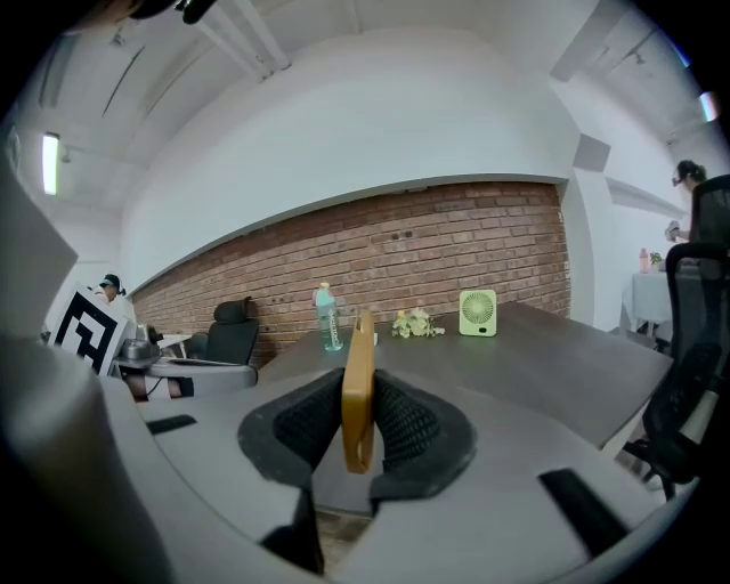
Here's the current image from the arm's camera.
### How far into the scene is the point at 339,131, counting from the camera (millimetres)?
Approx. 714 millimetres.

### Can you tell if the point at 284,285 is more than 2000 millimetres away from the camera?
No.

### Where along the depth axis is the point at 329,365, counting from the camera (millimetres)?
Approx. 549 millimetres.

### What's the z-distance of the point at 380,302 from the camera (millimetres)?
Approx. 914 millimetres.

